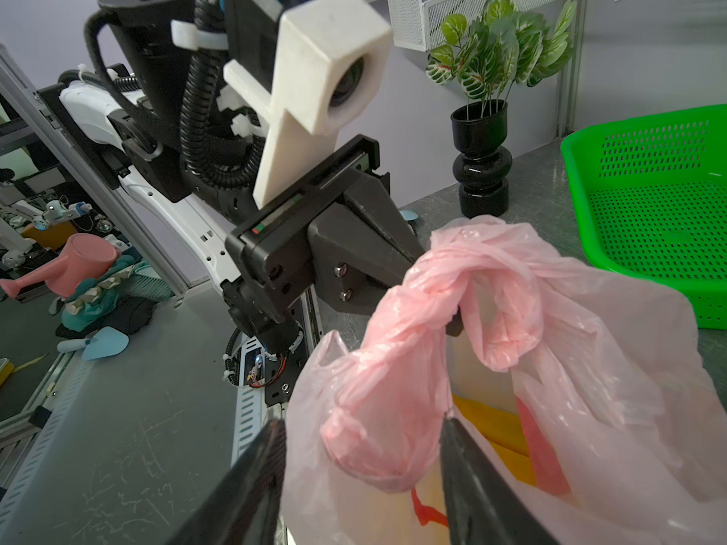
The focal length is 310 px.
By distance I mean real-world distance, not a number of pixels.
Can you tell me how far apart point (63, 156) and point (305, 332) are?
0.482 m

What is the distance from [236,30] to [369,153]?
0.305ft

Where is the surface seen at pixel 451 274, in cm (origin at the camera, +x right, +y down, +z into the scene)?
(3.0, 0.0, 10.5)

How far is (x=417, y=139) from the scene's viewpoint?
0.671m

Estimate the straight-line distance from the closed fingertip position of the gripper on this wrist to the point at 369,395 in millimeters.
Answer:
12

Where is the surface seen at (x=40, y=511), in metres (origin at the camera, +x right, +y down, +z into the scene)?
(-0.450, 0.309, 0.426)

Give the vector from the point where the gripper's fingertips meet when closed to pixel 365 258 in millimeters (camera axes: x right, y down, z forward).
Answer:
(1, -54, 37)

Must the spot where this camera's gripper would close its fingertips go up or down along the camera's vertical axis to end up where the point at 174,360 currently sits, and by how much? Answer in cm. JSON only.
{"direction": "down", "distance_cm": 10.4}

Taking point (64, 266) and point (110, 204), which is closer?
point (110, 204)

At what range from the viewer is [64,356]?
0.680m

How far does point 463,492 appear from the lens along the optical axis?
0.081 meters

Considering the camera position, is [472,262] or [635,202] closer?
[472,262]

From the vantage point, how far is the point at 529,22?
437 millimetres

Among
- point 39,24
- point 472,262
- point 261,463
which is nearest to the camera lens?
point 261,463

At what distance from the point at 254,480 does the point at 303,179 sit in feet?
0.389

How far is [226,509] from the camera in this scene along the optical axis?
0.069 m

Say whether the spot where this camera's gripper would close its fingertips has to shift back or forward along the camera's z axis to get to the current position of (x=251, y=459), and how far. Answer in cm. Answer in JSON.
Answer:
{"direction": "back", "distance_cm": 1.7}

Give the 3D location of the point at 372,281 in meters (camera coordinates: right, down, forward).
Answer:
(0.005, 0.004, 0.159)

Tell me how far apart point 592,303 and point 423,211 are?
57.0 cm

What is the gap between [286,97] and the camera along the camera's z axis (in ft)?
0.309

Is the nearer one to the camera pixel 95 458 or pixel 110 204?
pixel 95 458

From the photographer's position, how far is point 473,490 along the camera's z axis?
7.8cm

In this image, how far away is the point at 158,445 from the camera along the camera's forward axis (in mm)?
447

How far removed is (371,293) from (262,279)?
0.055 meters

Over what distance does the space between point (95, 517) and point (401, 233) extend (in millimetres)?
542

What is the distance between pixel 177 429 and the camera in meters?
0.456

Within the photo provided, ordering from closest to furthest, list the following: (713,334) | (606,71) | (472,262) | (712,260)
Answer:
(472,262)
(713,334)
(712,260)
(606,71)
